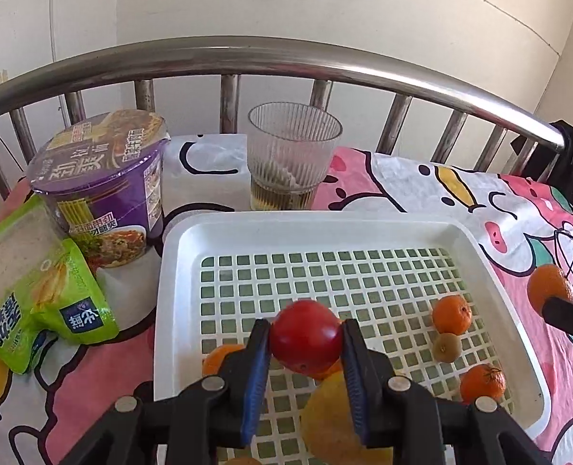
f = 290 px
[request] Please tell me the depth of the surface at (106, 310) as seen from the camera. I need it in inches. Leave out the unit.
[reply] 7.2
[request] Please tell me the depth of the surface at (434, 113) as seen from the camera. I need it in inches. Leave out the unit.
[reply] 59.1
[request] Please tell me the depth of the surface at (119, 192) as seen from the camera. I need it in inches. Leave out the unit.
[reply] 7.5
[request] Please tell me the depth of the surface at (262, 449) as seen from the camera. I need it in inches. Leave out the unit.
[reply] 5.9
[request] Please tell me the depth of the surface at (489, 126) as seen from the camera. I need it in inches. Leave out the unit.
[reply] 60.8
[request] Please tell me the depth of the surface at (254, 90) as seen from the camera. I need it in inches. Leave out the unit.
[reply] 53.1
